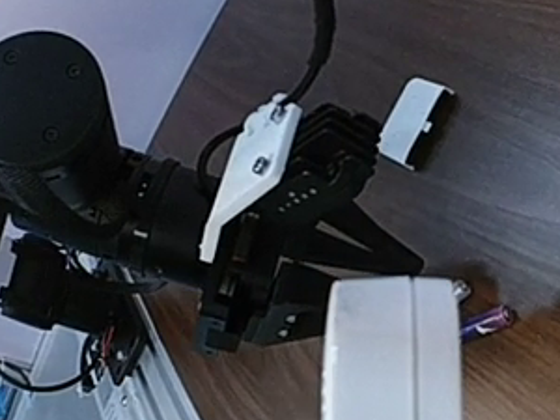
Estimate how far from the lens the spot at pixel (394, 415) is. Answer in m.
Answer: around 0.066m
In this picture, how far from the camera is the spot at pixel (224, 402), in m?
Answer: around 0.468m
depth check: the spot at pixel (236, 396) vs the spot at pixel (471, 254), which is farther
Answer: the spot at pixel (236, 396)
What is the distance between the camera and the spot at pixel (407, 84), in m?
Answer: around 0.416m
